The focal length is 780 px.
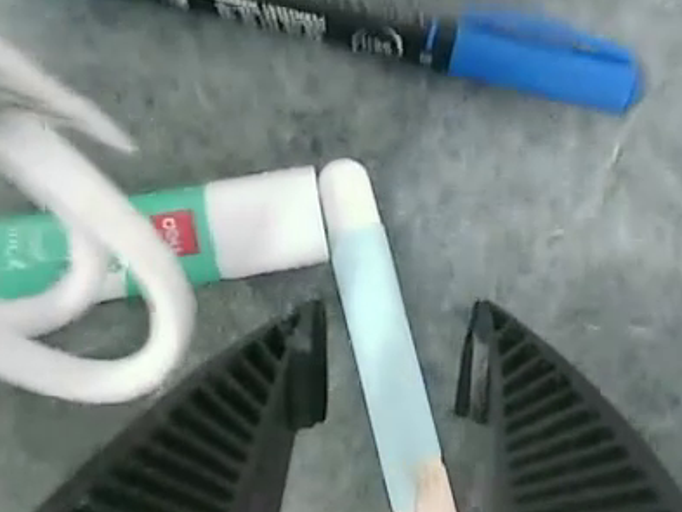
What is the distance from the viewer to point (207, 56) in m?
0.182

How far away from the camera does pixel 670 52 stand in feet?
0.569

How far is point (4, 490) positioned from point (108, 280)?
51 millimetres

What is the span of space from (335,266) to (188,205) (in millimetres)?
34

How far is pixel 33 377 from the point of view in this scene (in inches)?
4.91

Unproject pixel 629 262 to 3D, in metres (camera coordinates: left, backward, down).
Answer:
(-0.063, -0.169, 0.002)

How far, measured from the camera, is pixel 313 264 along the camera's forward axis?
0.174 metres

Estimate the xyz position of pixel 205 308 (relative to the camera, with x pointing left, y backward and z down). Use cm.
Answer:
(3.0, -17.6, 1.1)

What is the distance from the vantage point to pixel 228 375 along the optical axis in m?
0.115

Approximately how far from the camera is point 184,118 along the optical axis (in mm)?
181

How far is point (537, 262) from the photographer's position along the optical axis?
0.559 ft

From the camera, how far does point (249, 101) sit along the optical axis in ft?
0.590

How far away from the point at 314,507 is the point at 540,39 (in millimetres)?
113

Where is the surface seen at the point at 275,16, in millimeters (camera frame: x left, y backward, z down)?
(15, -177, -55)

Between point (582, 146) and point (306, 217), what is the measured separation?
0.065m

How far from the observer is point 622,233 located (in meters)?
0.170

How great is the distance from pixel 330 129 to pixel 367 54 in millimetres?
20
